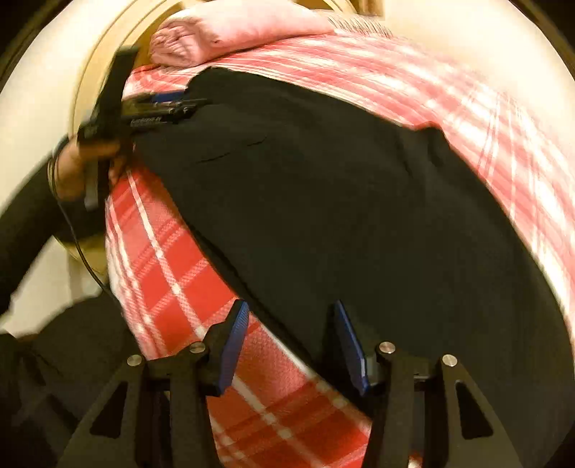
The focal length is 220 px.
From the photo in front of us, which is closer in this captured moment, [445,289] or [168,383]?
[168,383]

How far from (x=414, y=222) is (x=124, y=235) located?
26.6 cm

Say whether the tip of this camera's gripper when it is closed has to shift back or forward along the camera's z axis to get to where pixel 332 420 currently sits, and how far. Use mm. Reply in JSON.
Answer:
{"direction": "back", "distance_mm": 30}

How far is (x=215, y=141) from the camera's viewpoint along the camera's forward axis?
17.7cm

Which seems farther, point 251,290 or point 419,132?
point 419,132

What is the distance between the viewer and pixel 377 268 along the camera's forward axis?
12.4 centimetres

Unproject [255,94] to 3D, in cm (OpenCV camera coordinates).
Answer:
(-4.1, -18.2, 21.6)

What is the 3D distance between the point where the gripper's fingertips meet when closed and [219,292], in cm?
5.0

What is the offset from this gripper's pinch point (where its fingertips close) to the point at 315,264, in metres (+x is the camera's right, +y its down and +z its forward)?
(0.014, -0.027, 0.001)

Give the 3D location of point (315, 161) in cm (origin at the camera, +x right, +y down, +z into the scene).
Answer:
(2.1, -6.9, 16.7)

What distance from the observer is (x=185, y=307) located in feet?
0.469

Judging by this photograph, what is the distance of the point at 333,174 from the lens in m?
0.159

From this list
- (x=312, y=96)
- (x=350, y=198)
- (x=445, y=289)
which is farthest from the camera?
(x=312, y=96)

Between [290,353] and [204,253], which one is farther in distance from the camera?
[204,253]

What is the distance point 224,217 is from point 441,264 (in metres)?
0.152

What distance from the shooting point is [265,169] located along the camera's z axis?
165mm

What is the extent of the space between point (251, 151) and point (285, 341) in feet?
0.488

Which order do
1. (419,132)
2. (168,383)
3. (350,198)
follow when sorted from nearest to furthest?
1. (168,383)
2. (350,198)
3. (419,132)

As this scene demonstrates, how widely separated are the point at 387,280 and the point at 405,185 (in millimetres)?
79

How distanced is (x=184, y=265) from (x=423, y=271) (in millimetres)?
168

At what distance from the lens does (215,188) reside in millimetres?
160

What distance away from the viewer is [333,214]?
144mm

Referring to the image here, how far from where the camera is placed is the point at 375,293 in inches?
4.67

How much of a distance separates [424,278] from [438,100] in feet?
1.121

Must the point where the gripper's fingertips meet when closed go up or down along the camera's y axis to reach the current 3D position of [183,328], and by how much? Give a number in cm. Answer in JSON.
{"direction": "down", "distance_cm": 2.1}

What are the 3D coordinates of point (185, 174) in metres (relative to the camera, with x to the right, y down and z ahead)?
(-0.089, -0.062, 0.167)

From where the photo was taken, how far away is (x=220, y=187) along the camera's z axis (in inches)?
6.31
